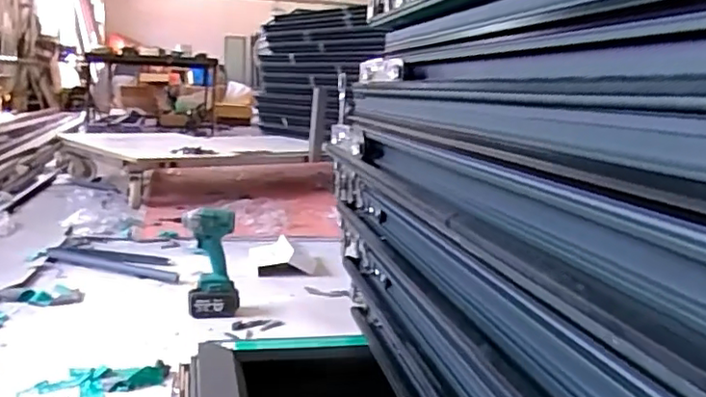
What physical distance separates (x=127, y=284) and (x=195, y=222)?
0.42m

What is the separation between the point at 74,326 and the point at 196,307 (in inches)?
11.17

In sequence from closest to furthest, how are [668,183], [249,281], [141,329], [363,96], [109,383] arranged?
[668,183] < [363,96] < [109,383] < [141,329] < [249,281]

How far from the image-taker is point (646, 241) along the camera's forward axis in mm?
198

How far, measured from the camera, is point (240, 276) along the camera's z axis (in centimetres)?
192.1

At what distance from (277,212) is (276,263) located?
64.5cm

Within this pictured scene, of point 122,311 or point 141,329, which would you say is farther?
point 122,311

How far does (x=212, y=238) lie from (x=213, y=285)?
116 millimetres

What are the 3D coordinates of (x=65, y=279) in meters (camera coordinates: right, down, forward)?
(-0.819, 0.231, 1.715)

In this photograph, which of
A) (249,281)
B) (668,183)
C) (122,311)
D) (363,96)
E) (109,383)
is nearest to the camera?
(668,183)

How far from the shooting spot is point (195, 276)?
177.2cm

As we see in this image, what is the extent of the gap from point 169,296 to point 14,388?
55.8 centimetres

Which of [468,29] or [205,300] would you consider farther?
[205,300]

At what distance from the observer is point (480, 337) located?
359 millimetres

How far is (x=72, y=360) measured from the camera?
122.3 centimetres

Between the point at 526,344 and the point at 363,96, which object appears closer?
the point at 526,344

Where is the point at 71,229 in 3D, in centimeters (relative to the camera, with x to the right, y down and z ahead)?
(-104.0, 11.6, 223.6)

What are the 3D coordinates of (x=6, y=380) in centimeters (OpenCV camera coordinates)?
(-66.9, 35.0, 115.4)

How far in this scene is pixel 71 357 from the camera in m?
1.24

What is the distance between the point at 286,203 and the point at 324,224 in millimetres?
470

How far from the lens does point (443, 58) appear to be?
45.7 centimetres

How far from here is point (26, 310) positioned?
1.48 metres

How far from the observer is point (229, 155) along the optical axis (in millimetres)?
2929
